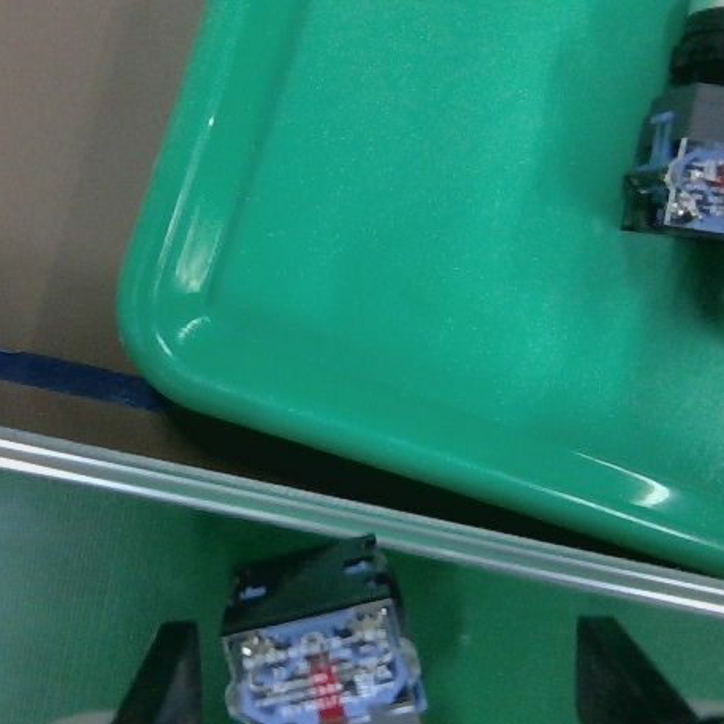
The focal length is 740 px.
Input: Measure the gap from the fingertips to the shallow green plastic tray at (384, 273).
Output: Around 10.9 cm
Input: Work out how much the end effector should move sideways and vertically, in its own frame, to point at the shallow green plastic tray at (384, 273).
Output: 0.4 cm right and 8.3 cm up
